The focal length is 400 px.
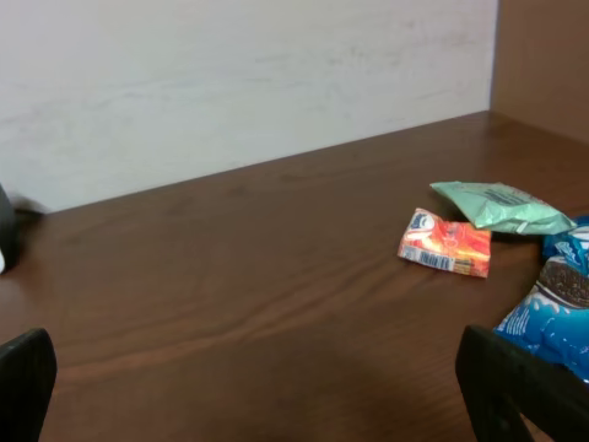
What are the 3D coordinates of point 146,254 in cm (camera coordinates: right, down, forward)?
(-17.0, 3.9, 44.2)

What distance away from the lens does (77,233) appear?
1.638ft

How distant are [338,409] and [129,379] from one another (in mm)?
161

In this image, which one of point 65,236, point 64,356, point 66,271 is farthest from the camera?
point 65,236

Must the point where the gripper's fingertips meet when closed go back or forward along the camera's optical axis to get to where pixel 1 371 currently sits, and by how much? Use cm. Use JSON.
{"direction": "back", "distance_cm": 2.5}

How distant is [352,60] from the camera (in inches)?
23.24

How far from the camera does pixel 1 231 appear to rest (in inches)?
17.45

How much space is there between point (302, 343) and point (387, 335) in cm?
6.5

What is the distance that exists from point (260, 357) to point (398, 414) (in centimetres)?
10.4

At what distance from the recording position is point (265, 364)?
0.990 ft

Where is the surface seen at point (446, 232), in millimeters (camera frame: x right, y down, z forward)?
(136, 10, 377)

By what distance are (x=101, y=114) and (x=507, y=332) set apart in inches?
20.43

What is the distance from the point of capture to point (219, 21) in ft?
1.672

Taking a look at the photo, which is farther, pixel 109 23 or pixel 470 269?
pixel 109 23

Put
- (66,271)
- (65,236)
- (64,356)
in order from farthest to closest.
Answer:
(65,236) → (66,271) → (64,356)

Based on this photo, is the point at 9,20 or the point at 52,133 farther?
the point at 52,133

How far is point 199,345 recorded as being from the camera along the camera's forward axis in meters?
0.323

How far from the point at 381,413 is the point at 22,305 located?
366 mm

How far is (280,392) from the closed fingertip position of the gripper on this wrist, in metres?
0.205

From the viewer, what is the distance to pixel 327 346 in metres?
0.310

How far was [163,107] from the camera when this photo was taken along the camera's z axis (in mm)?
537

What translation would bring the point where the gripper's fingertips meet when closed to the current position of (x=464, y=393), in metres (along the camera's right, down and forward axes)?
(0.051, 0.007, 0.005)

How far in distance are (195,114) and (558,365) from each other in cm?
48.4

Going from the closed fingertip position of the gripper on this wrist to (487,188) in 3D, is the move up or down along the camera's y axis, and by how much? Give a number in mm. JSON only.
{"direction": "up", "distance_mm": 68}

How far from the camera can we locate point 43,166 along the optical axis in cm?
52.5

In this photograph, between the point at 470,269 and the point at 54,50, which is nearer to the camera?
the point at 470,269

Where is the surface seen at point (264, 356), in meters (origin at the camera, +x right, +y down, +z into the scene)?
(-0.024, 0.105, 0.307)
